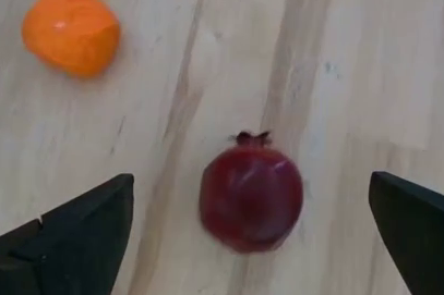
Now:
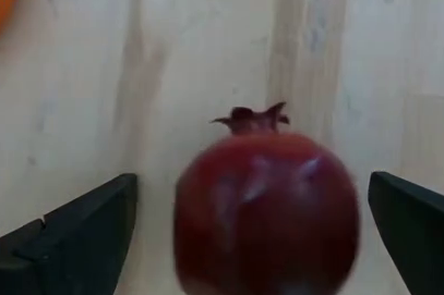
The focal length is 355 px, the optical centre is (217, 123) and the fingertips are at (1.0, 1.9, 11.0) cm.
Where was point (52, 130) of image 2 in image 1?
[127, 132]
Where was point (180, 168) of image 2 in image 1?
[206, 162]
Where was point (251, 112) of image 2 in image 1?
[249, 135]
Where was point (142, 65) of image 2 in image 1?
[186, 100]
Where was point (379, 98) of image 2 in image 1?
[330, 134]
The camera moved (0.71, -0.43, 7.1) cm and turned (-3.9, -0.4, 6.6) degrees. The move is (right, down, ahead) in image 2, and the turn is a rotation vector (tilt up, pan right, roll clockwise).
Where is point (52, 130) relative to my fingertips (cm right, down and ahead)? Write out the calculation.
Same point in image 1: (127, 132)
Lens distortion: small
With the camera's turn undone = (127, 132) rotated by (3.9, 0.4, -6.6) degrees = (130, 118)
Parallax in x = 130 - 52 = 78 px
Pixels from centre = 130 - 217 = -87 px
Depth = (focal length * move right - pixels from centre * move ahead) / parallax = (355 * 0.71 - (-87) * 7.1) / 78 = (252.05 - (-617.7)) / 78 = 869.75 / 78 = 11.2 cm
Right of the camera = (x - centre x) * depth / focal length = (52 - 217) * 11.2 / 355 = -5.2 cm
Down from the camera = (y - centre y) * depth / focal length = (130 - 123) * 11.2 / 355 = 0.2 cm
Offset = (right, down, depth) - fingertips = (-5.2, 0.2, 11.2) - (1.0, 1.9, 11.0) = (-6.2, -1.7, 0.2) cm
Is that point where the fingertips would close? no
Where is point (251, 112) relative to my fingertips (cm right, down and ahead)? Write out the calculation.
Same point in image 1: (249, 135)
Lens distortion: small
With the camera's turn undone = (249, 135) rotated by (3.9, 0.4, -6.6) degrees = (251, 107)
Parallax in y = 107 - 112 = -5 px, too small to triangulate
Estimated depth: about 11.3 cm
Right of the camera = (x - centre x) * depth / focal length = (251 - 217) * 11.3 / 355 = 1.1 cm
Down from the camera = (y - centre y) * depth / focal length = (112 - 123) * 11.3 / 355 = -0.4 cm
Offset = (right, down, depth) - fingertips = (1.1, -0.4, 11.3) - (1.0, 1.9, 11.0) = (0.1, -2.3, 0.3) cm
Is that point where the fingertips would close? no
